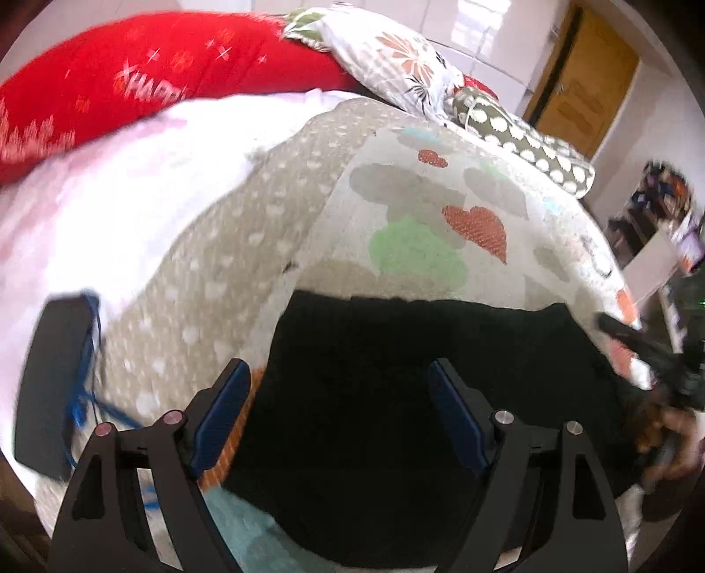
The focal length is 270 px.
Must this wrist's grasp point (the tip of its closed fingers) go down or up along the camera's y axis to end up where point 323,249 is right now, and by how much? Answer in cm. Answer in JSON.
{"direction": "up", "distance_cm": 6.7}

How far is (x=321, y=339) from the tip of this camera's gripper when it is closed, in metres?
0.027

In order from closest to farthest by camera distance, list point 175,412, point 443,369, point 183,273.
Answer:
point 175,412, point 443,369, point 183,273

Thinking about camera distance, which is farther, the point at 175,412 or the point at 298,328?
the point at 298,328

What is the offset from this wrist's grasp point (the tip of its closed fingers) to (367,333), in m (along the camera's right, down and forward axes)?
(0.017, -0.008, 0.031)

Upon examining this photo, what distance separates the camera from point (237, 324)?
0.572 feet

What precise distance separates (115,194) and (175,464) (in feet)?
1.088

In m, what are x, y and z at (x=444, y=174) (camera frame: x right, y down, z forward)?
(0.146, -0.156, 0.333)

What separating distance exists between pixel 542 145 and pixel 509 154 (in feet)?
0.348

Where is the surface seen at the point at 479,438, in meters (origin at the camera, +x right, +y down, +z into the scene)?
(0.042, 0.044, 0.063)

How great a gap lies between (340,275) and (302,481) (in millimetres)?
150

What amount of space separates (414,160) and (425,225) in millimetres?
131

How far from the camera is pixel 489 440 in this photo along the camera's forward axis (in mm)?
62

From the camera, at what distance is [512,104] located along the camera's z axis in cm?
138.1

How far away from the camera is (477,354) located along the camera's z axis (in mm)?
169

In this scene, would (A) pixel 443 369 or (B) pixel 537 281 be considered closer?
(A) pixel 443 369

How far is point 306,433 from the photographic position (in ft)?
0.425

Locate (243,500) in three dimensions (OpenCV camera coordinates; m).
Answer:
(-0.052, 0.115, 0.108)

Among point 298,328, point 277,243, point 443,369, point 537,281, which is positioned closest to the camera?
point 443,369

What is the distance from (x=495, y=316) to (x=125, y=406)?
277mm

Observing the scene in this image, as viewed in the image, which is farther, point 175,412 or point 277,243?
point 277,243

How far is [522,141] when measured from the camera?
45.7cm

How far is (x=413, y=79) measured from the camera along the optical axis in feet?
1.373

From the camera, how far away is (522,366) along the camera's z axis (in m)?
0.169

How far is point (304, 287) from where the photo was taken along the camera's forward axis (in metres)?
0.201

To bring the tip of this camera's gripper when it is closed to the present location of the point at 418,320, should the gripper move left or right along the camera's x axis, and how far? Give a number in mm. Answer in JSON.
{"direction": "right", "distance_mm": 53}

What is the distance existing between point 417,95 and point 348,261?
45.7 centimetres
